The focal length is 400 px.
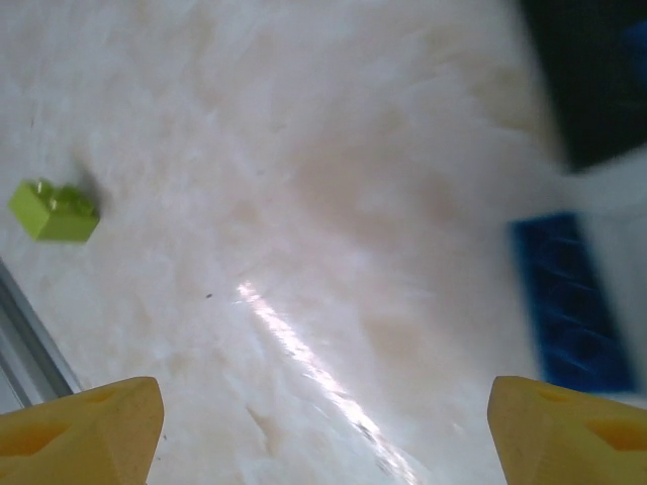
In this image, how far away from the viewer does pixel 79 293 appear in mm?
248

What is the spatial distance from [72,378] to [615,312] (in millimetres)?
288

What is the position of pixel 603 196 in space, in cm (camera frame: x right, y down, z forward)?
(8.7, -1.6, 12.2)

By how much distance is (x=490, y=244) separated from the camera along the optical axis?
16.6 centimetres

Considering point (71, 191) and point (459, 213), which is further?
point (71, 191)

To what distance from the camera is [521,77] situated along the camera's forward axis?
0.164 meters

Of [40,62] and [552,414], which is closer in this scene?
[552,414]

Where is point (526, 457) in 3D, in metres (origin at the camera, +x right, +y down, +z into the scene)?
(0.040, 0.042, 0.078)

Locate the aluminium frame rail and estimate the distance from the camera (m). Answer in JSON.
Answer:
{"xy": [29, 349], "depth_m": 0.263}

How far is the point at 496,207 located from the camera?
0.166 metres

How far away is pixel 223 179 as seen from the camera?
21.3 centimetres

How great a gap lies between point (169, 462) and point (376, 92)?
225 mm

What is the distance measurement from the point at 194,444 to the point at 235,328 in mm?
69

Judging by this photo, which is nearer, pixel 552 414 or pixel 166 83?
pixel 552 414

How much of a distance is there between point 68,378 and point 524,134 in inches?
11.47

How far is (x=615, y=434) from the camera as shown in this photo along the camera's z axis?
0.232 feet

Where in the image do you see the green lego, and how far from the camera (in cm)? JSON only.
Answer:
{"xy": [54, 210], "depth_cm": 21.9}

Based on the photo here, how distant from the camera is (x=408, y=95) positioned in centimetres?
18.0

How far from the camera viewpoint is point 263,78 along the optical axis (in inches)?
8.12
